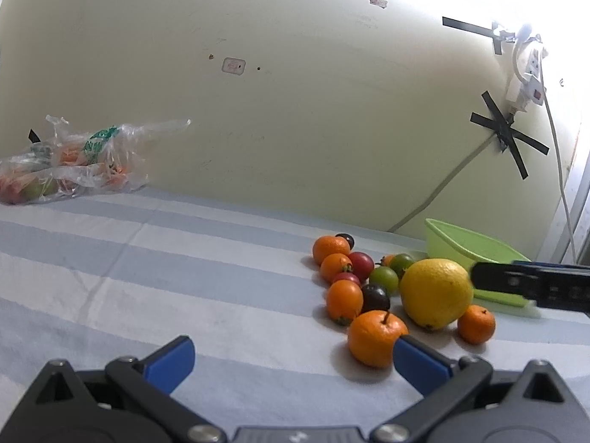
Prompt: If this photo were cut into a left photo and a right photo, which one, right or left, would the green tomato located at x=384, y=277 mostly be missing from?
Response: left

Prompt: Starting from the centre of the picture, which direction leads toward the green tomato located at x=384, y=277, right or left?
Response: right

